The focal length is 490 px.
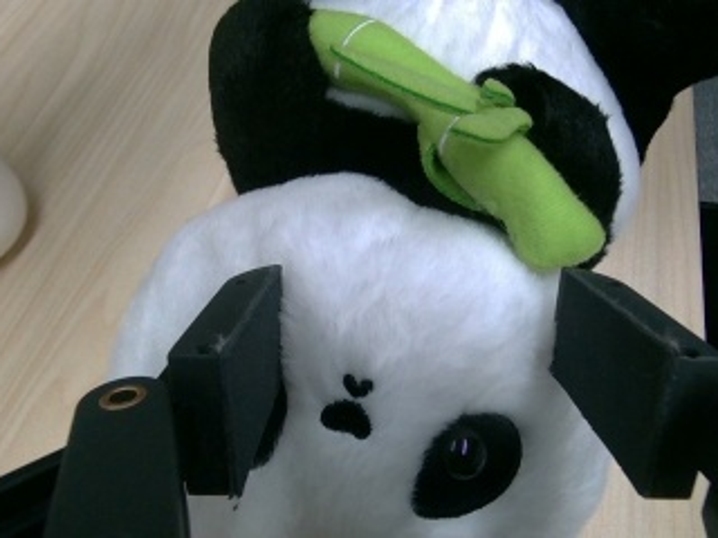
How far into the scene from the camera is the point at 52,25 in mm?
314

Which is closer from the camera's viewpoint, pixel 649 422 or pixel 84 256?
pixel 649 422

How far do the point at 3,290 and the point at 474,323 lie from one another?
0.23 m

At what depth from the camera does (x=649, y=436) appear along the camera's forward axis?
67 mm

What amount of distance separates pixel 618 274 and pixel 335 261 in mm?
168

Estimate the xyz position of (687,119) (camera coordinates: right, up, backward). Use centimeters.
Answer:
(17.0, 7.7, -24.3)

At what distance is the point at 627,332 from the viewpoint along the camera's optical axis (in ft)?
0.23

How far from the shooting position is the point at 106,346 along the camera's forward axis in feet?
0.70

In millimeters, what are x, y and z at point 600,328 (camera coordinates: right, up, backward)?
(40, -10, -78)

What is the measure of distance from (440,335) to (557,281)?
0.03 meters

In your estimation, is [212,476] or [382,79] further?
[382,79]

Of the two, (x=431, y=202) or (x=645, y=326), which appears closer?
(x=645, y=326)

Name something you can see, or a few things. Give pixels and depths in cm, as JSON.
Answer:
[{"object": "panda", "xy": [396, 292], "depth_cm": 8.5}]

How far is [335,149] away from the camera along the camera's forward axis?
11.9 centimetres

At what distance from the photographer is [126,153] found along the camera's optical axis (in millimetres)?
261

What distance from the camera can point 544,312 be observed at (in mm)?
90

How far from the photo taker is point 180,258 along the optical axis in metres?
0.11

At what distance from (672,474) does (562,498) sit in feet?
0.11
